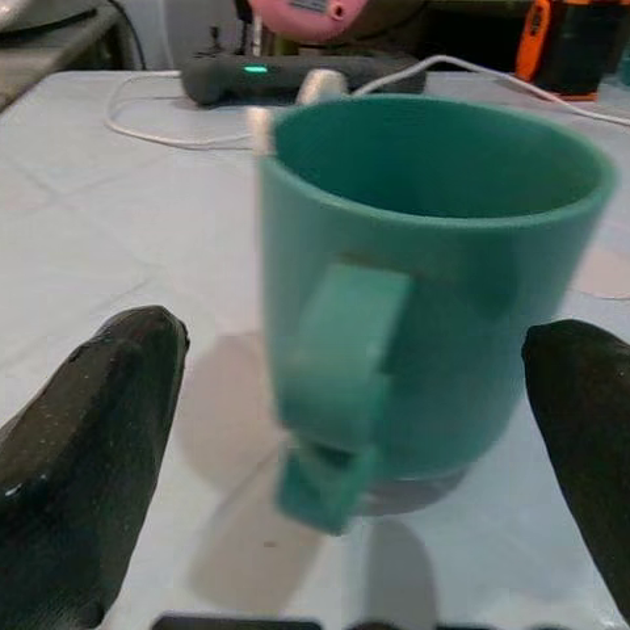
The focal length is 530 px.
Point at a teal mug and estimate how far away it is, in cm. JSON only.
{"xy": [439, 282], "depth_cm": 9.6}
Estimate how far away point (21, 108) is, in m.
0.44
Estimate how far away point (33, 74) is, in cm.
50.3
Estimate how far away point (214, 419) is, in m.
0.17
